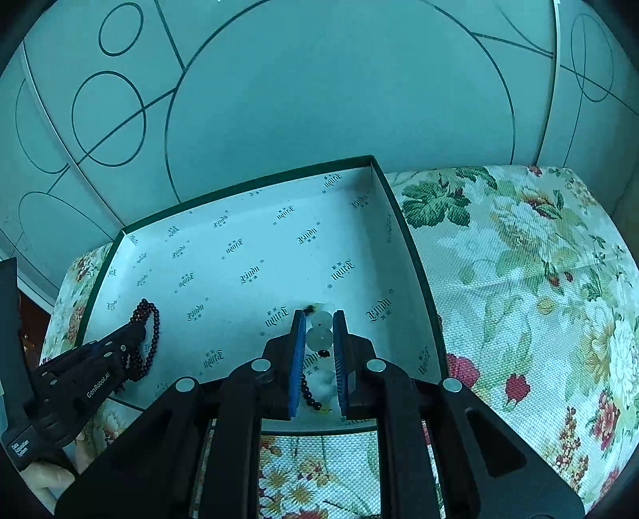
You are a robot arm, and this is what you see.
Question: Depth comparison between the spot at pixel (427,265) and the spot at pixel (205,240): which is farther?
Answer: spot at pixel (205,240)

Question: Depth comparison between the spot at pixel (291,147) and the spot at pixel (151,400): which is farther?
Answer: spot at pixel (291,147)

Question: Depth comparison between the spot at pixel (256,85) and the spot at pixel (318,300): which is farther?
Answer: spot at pixel (256,85)

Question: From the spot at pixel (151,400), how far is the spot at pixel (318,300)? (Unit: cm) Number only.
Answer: 16.7

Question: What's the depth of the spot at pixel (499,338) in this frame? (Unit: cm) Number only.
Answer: 12.6

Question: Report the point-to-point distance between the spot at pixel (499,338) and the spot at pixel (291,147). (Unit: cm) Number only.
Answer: 27.5

